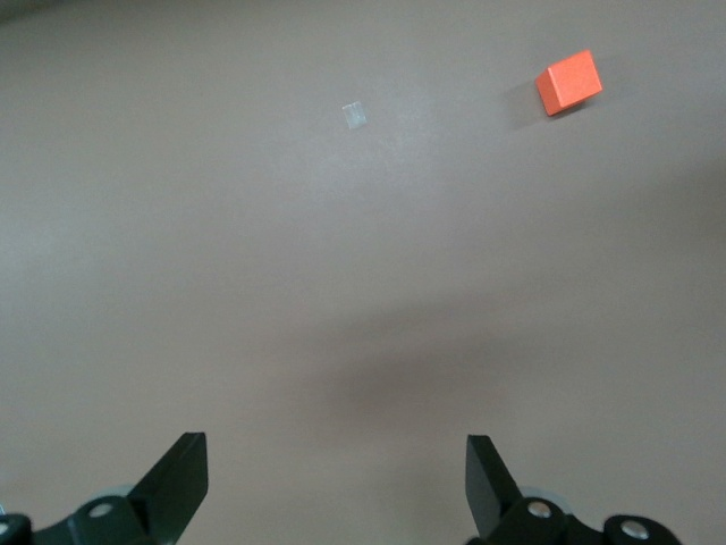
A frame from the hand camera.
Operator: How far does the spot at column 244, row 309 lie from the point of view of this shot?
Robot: Approximately 61.2 centimetres.
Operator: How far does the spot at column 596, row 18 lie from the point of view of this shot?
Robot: Approximately 52.7 centimetres.
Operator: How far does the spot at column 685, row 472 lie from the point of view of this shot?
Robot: Approximately 60.2 centimetres.
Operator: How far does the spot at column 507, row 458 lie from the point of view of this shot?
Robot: Approximately 61.6 centimetres.
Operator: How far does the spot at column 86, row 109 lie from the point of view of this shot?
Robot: Approximately 58.6 centimetres.
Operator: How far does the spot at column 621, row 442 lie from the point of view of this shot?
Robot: Approximately 60.2 centimetres.
